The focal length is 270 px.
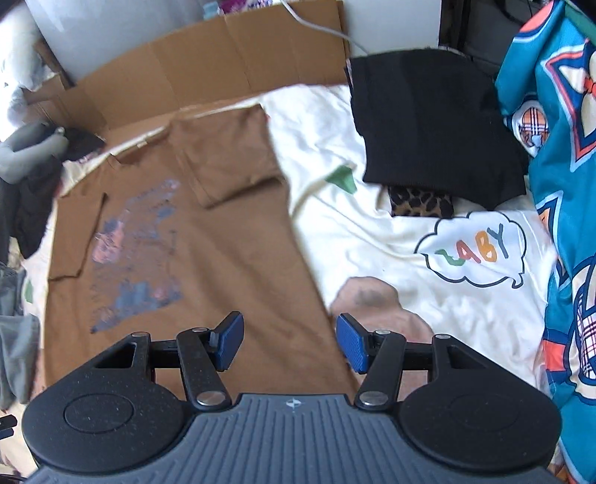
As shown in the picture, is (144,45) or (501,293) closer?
(501,293)

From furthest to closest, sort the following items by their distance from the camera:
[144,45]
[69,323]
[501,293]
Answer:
[144,45] > [69,323] > [501,293]

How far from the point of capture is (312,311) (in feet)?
1.06

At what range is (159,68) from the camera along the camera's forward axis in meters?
0.52

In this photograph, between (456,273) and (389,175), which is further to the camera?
(389,175)

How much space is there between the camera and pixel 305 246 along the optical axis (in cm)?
36.7

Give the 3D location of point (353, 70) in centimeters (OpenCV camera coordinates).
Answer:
(9.3, -28.9, 36.6)

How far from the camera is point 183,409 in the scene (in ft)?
0.17

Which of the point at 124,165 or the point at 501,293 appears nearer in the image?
the point at 501,293

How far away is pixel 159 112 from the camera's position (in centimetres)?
64.8

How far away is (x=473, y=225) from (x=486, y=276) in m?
0.08

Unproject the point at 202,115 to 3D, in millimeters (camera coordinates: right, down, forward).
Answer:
(-203, -301, 537)

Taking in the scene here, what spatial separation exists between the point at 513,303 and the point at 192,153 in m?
0.58

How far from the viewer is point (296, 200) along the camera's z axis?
395 millimetres

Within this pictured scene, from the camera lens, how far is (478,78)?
34.2cm

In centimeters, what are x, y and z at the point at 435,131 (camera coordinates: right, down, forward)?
(19.4, -16.7, 32.2)

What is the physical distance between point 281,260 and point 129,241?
0.942 feet

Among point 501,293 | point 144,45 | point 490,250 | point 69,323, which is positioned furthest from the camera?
point 144,45

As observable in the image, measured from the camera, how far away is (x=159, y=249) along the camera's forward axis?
407 millimetres

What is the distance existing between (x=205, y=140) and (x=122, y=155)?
9.58 inches

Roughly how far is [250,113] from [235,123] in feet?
0.12

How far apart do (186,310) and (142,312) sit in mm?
84

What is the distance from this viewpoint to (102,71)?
50.1cm
